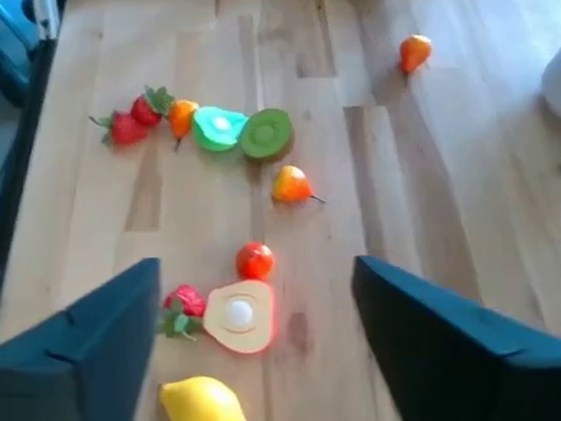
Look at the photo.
1. Is the strawberry seen at (188, 301) left or right of the gripper, and by how much? Give it in cm.
left by 3.9
2. Tell me the up/down offset of the strawberry seen at (188, 301) relative to the end effector's line of sight in the wrist image. Give it in cm.
down by 12.5
3. tcp to the strawberry seen at (188, 301) along the approach axis, how far
Give it in cm. Number only.
16.9
